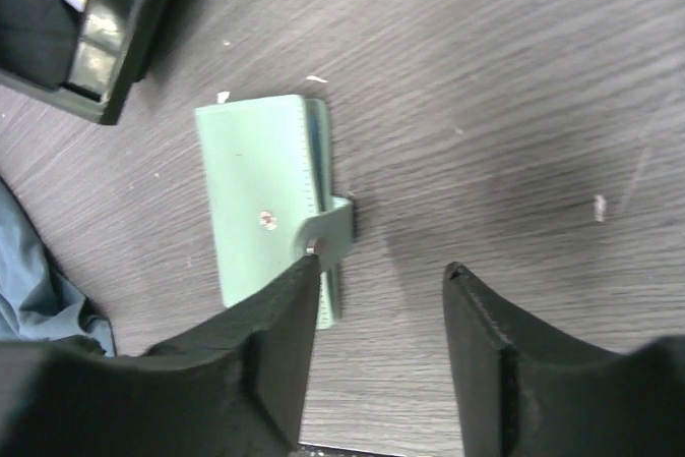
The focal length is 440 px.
Should a person facing the camera turn left to look at the pale fleck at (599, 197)?
yes
If this photo were flipped top-to-bottom, on which side would the pale fleck appear, left or right?
right
